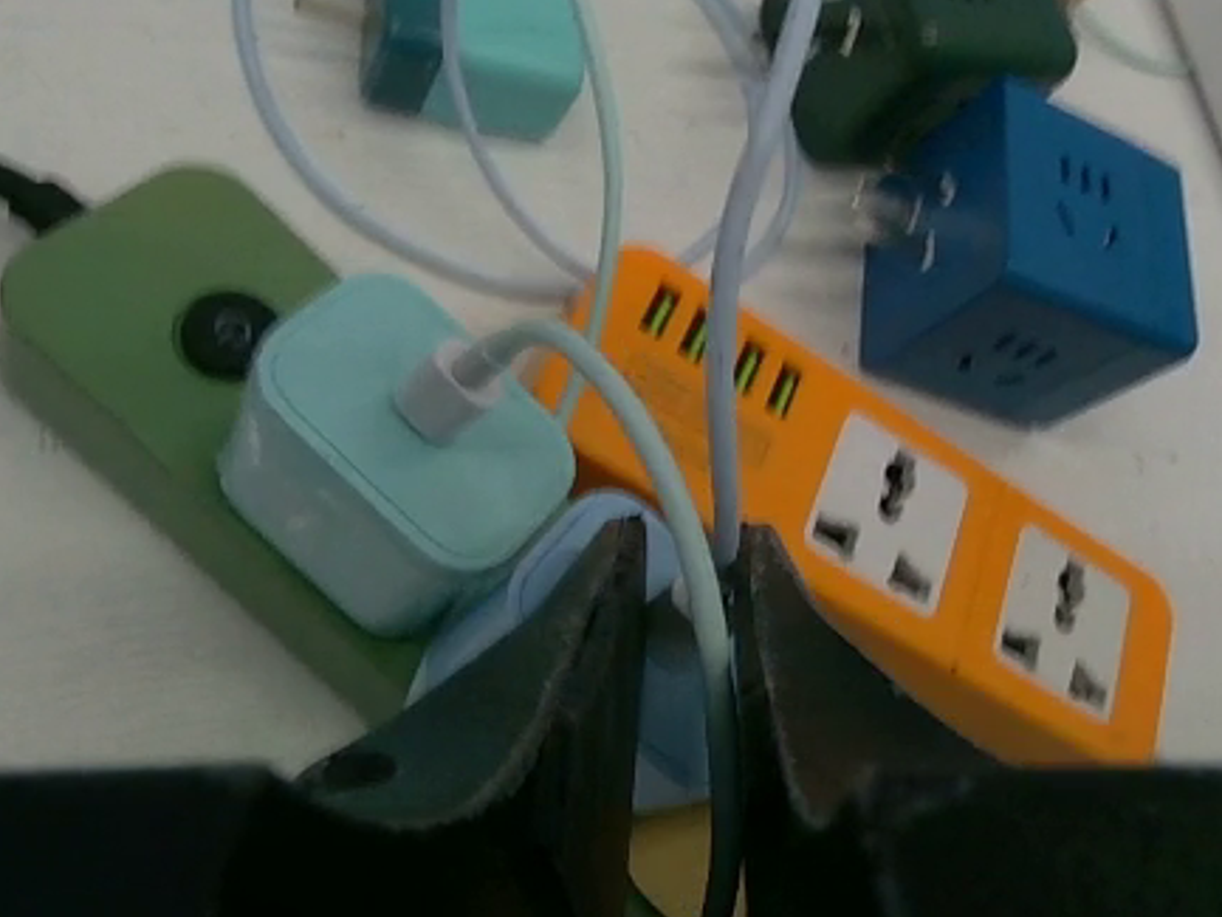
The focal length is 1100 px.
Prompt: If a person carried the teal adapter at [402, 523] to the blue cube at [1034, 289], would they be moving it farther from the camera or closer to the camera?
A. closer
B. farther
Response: B. farther

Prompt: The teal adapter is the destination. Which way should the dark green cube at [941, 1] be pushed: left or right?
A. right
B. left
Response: B. left

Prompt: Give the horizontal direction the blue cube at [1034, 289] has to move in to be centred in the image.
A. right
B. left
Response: B. left

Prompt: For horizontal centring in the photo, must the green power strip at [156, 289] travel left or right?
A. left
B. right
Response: B. right

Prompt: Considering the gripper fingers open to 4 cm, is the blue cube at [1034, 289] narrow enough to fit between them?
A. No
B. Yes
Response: A. No

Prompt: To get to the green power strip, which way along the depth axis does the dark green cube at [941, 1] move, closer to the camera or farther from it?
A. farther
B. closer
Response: B. closer

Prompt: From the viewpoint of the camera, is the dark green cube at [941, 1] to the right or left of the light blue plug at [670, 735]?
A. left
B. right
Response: B. right

